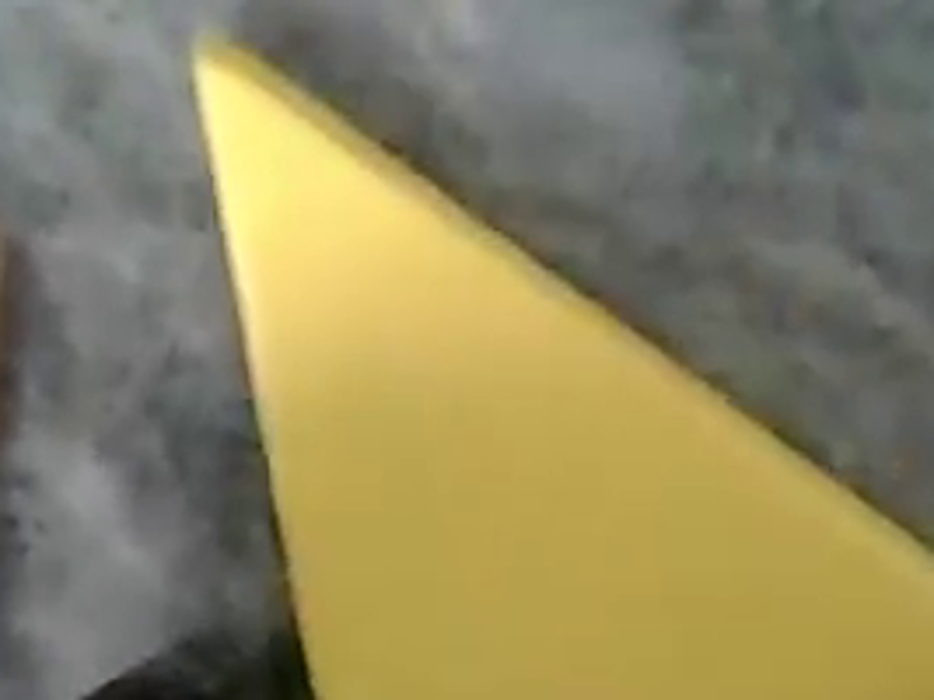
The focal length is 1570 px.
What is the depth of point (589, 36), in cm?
9.8
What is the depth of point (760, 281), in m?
0.10
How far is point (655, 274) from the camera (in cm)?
10.3
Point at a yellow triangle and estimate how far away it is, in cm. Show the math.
Pixel: (634, 663)
Edge pixels: (305, 643), (899, 530)
Span in the image = √((899 − 305)² + (643 − 530)²) = 605 px
True span ≈ 4.1 cm
Distance from the camera = focal length × true span ÷ span in the image = 1570 × 4.1 ÷ 605 = 10.6 cm
